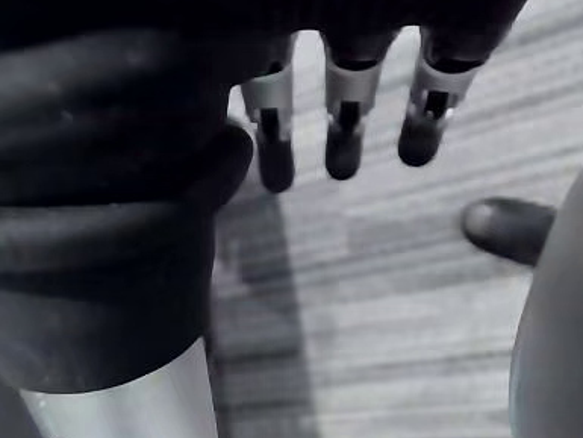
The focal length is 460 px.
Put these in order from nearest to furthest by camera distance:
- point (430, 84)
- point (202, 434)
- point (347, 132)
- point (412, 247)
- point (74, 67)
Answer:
1. point (74, 67)
2. point (202, 434)
3. point (430, 84)
4. point (347, 132)
5. point (412, 247)

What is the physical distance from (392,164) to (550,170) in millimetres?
188

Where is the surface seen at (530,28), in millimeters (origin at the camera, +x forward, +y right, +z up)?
(534, 281, 224)

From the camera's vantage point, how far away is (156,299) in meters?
0.066

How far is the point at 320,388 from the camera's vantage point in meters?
0.633

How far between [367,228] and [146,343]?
56.3 cm

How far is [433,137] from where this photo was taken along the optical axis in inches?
5.60

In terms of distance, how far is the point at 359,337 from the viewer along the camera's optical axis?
0.611m

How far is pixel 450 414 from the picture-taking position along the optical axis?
21.52 inches

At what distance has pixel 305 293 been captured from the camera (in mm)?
655

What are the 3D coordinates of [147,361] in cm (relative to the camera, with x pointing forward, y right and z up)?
(6.9, -2.1, -2.1)

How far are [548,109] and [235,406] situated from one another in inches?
23.32

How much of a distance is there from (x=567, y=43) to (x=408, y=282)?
1.096ft

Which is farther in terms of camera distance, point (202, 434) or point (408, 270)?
point (408, 270)

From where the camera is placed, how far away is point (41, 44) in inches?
1.82

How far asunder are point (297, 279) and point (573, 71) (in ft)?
1.410

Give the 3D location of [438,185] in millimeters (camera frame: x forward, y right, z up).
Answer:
(574, 186, 43)

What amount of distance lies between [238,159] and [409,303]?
55.0cm

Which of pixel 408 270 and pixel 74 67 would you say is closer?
pixel 74 67

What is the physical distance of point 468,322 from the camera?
544mm

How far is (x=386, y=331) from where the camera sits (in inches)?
23.38

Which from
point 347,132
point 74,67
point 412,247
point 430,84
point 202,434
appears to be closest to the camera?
point 74,67

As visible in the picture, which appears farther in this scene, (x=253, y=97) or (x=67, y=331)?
(x=253, y=97)
